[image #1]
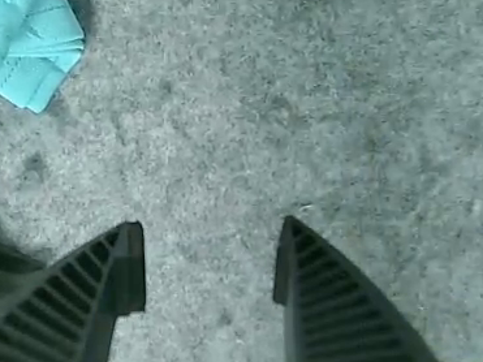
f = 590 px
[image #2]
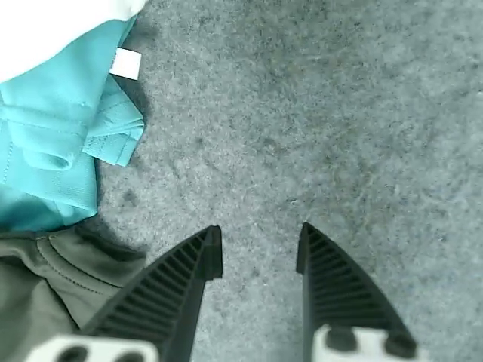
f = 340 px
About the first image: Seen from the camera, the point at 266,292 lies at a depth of 9.8 in.
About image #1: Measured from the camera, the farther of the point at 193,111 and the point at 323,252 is the point at 193,111.
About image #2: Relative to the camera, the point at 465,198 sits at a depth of 8.8 in.
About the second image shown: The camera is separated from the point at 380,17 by 7.7 in.
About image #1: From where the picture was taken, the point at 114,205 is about 9.2 in away.
